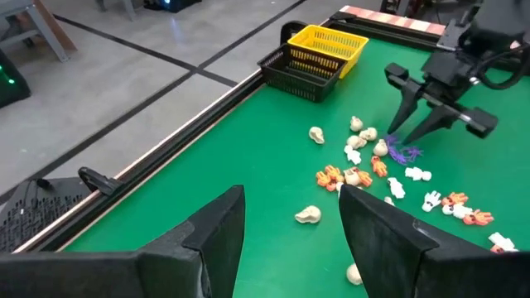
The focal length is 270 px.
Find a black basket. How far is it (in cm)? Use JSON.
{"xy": [313, 70], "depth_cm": 58.0}
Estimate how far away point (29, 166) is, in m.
1.43
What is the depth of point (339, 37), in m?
0.61
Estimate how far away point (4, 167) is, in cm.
142.7
